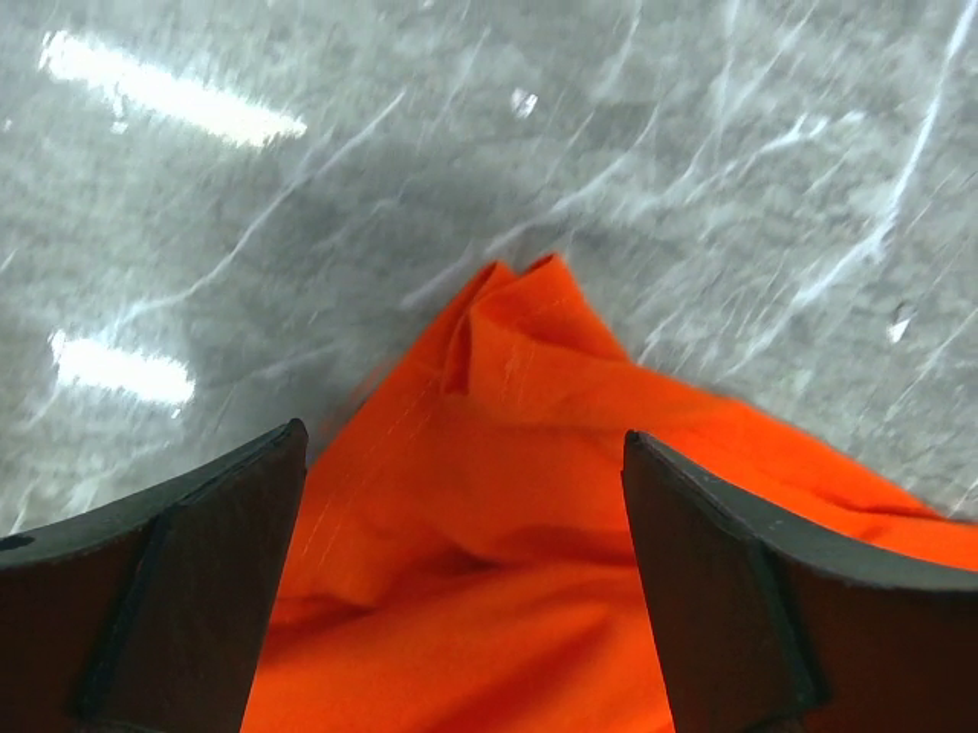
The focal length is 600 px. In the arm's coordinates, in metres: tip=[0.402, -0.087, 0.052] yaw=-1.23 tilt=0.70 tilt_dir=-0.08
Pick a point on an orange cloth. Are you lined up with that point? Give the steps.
Orange cloth: pixel (460, 594)
Spot straight below the gripper: (431, 402)
Offset right in the image ≈ 0.006 m
Offset up in the image ≈ -0.061 m
Image right, in the arm's axes = (cos(yaw), sin(yaw)) = (cos(-1.23), sin(-1.23)) = (0.334, -0.942)
Image up, in the arm's axes = (-sin(yaw), cos(yaw)) = (0.942, 0.334)
Move = offset right * image right + offset up * image up = 0.006 * (0.334, -0.942) + (-0.061) * (0.942, 0.334) = (-0.055, -0.026) m
New position = tip + move = (0.402, -0.087) + (-0.055, -0.026) = (0.347, -0.113) m
Length of the move = sqrt((-0.055)^2 + (-0.026)^2) = 0.061 m
Lined up (within 0.02 m)? 0.061 >= 0.02, so no
